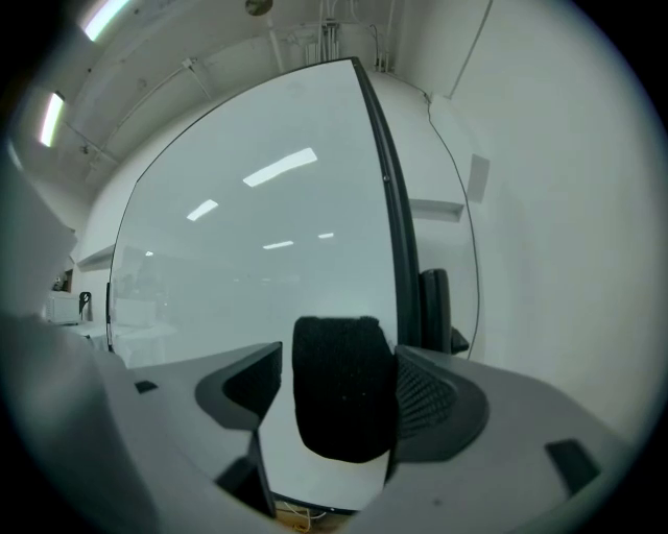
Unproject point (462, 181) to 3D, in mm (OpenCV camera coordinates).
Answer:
(547, -368, 520)

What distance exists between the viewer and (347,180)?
0.508 feet

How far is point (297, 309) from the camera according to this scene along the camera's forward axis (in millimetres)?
142

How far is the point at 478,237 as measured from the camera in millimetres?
527

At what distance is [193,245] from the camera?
185mm

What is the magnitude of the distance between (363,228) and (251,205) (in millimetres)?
140

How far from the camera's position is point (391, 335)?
4.89 inches

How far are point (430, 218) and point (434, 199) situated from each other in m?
0.079

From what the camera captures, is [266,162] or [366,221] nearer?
[366,221]

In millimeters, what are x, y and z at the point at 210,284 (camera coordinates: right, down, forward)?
(-158, 21, 168)

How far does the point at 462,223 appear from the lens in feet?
1.856

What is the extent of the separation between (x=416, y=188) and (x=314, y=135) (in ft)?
1.795

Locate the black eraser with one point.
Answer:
[339,388]

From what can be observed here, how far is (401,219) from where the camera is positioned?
134 mm

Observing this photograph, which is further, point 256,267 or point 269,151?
point 269,151

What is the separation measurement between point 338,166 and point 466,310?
680 millimetres

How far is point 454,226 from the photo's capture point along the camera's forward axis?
568mm

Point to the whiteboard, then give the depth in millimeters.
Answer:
(261,241), 162 millimeters

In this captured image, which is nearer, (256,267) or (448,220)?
(256,267)
